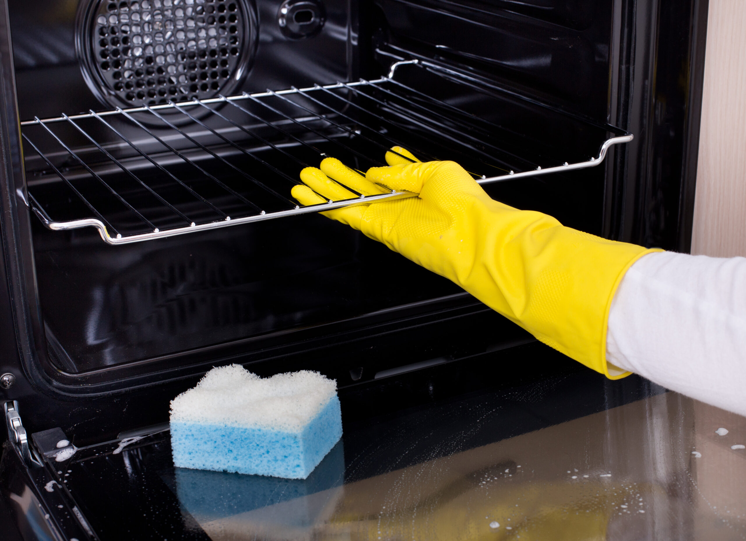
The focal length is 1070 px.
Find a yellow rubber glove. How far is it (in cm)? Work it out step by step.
Pixel: (486, 248)
Edge pixels: (307, 168), (609, 308)
Size in the image = sqrt((609 - 307)^2 + (308 - 168)^2) = 333 px
Physical size ≈ 25.6 cm
Distance = focal length * physical size / size in the image = 1070 * 25.6 / 333 = 82.3 cm
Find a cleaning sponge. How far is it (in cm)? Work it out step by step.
Pixel: (256, 422)
Edge pixels: (171, 427), (341, 418)
Size in the image = sqrt((341 - 171)^2 + (427 - 418)^2) = 170 px
Physical size ≈ 12.4 cm
Distance = focal length * physical size / size in the image = 1070 * 12.4 / 170 = 78.0 cm
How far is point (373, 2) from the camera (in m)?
1.145
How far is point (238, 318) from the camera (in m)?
0.930
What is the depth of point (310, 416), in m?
0.772
